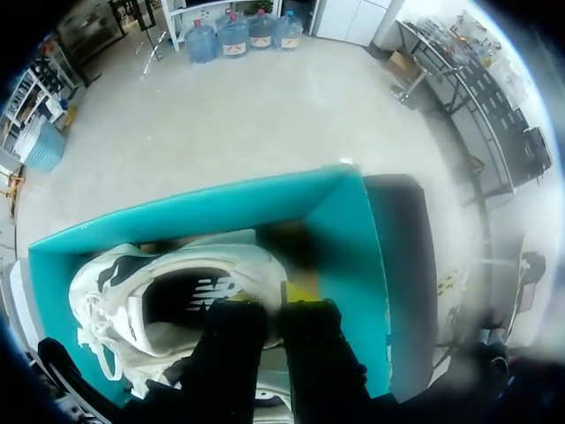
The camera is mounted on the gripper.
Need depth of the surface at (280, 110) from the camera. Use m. ~1.188 m
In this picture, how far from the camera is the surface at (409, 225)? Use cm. ~27.5 cm
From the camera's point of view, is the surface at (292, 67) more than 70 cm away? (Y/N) Y
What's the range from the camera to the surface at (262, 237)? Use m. ~0.242 m
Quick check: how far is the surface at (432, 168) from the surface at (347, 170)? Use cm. ~184.3 cm
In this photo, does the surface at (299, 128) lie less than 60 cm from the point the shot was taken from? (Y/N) N
